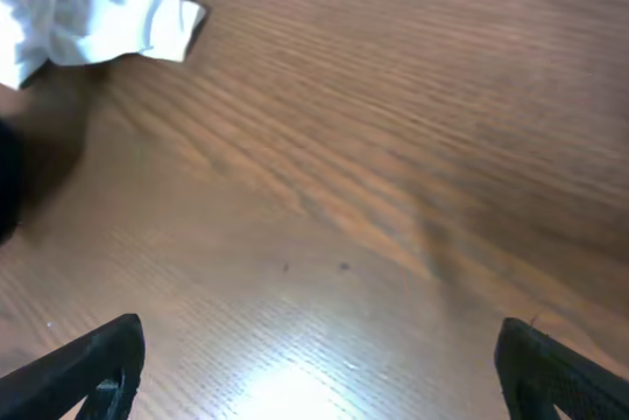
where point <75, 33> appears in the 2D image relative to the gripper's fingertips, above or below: above
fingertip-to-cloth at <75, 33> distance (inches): 15
